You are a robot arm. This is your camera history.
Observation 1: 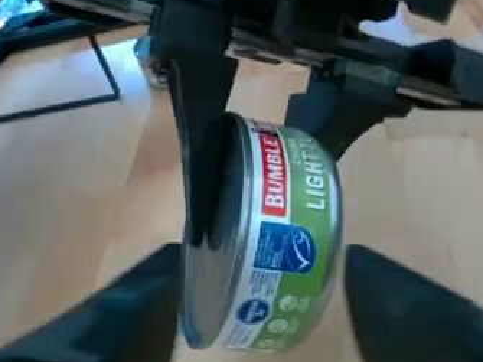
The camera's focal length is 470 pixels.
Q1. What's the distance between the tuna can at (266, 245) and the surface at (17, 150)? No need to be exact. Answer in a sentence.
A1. Between the tuna can at (266, 245) and the surface at (17, 150), the distance is 14 inches.

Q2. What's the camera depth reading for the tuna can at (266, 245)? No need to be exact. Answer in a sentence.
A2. From the lens, the tuna can at (266, 245) is about 5 inches away.

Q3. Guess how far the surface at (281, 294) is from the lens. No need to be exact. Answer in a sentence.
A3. The scene depth at the surface at (281, 294) is 5 inches.

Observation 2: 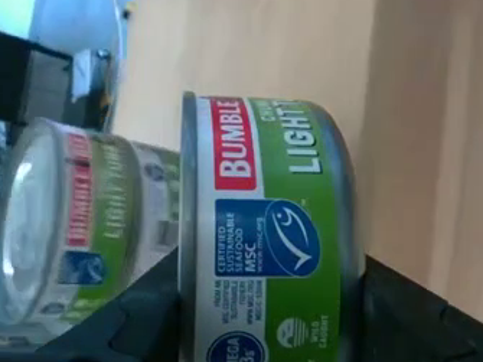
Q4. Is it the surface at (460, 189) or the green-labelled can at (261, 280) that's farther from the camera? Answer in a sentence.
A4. Of the surface at (460, 189) and the green-labelled can at (261, 280), the camera is farther from the surface at (460, 189).

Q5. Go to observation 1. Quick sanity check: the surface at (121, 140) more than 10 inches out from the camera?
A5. Yes.

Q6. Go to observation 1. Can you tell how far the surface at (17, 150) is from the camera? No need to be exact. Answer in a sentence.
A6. The surface at (17, 150) sits 17 inches from the camera.

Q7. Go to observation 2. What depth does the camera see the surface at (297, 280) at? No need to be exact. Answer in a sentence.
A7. The estimated depth of the surface at (297, 280) from the camera is 3 inches.

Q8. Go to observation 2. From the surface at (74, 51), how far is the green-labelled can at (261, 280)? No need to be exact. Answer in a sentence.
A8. The distance separating the surface at (74, 51) and the green-labelled can at (261, 280) is roughly 140 inches.

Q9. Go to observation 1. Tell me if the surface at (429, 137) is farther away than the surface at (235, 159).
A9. Yes.

